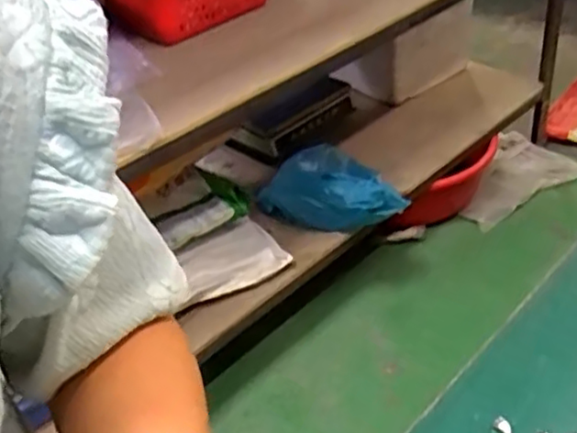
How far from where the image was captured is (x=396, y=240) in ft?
4.994

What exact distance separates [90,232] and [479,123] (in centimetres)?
140.4

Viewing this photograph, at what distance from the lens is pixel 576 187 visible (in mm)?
1601

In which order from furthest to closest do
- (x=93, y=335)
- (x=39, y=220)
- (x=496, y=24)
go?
(x=496, y=24) > (x=93, y=335) > (x=39, y=220)

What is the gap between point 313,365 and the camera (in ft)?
4.155

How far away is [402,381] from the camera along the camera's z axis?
49.20 inches

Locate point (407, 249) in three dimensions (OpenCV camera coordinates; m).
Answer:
(0.269, 0.073, 1.489)

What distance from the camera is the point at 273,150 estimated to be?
58.26 inches

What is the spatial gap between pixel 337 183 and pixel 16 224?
104.0cm

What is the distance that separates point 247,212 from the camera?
1.304 m

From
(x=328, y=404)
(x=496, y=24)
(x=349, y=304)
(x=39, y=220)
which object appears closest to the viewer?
(x=39, y=220)

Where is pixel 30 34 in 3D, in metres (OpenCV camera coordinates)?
(-0.093, -0.065, 0.235)

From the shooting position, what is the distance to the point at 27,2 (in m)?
0.237

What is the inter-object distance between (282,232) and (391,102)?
585 mm

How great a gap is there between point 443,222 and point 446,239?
0.057 m

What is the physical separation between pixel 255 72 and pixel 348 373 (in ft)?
2.185

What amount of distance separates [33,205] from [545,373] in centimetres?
29.3

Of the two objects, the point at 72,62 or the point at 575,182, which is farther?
the point at 575,182

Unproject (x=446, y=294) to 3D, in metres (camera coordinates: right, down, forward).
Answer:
(0.335, 0.165, 1.405)

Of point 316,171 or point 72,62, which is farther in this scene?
point 316,171

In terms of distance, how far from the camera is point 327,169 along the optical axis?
1303 millimetres

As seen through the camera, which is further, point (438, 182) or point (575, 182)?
point (575, 182)

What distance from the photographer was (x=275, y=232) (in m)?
1.327
